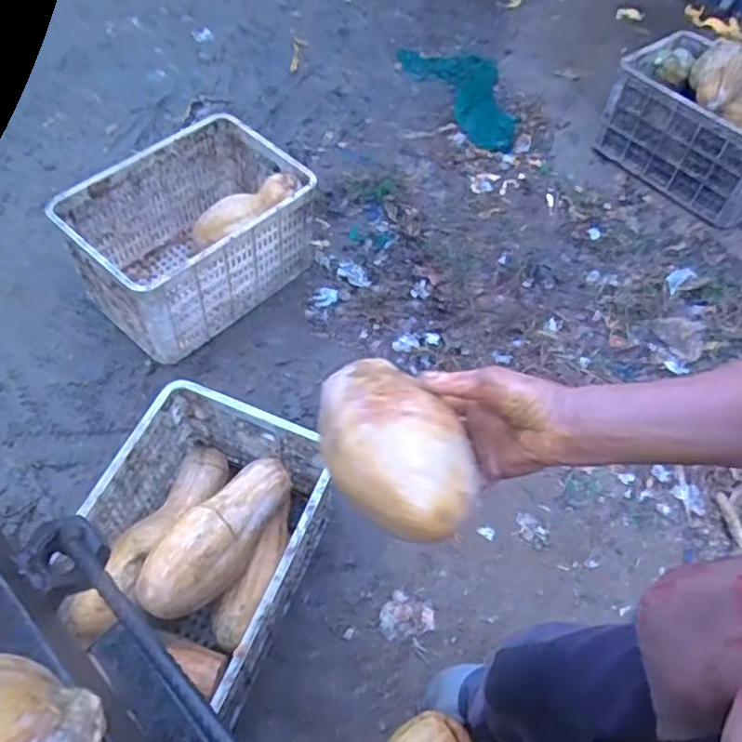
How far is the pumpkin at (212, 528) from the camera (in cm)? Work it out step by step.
Opposite edges: (283, 464), (149, 613)
Actual size: about 35.2 cm
Size in pixels = sqrt((283 - 149)^2 + (613 - 464)^2) = 200 px
Focal length: about 620 px
Depth = focal length * actual size / size in pixels = 620 * 35.2 / 200 = 109.1 cm
